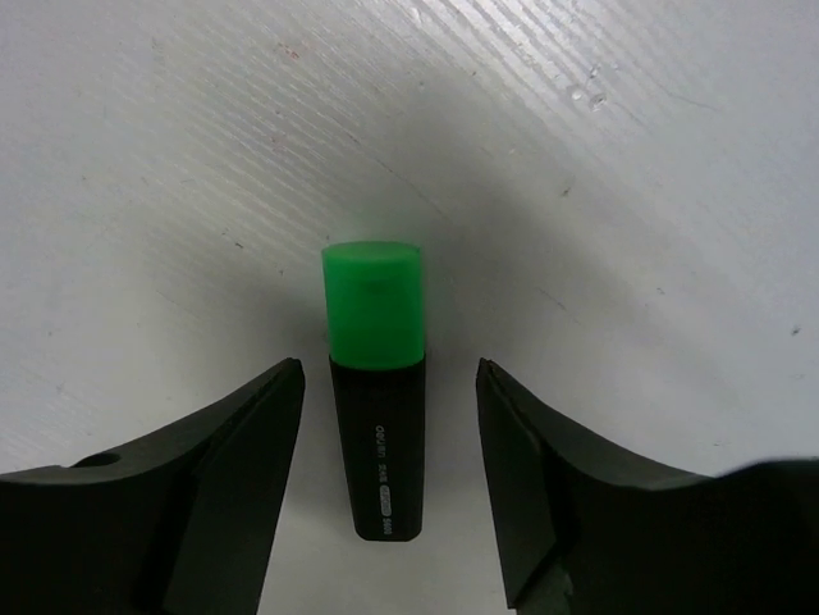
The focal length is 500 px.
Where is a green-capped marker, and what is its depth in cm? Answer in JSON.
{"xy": [374, 294], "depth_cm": 13.1}
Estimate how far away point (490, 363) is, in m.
0.142
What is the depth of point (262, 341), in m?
0.155
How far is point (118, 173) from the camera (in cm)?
13.5
